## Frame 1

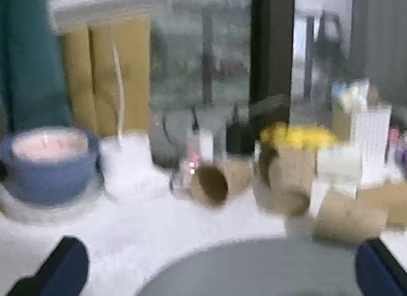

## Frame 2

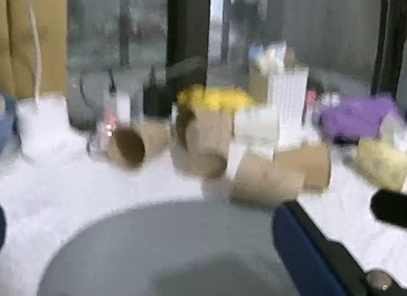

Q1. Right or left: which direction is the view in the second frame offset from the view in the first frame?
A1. right

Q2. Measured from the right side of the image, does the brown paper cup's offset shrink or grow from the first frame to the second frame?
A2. grow

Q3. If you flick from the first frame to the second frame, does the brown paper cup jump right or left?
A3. left

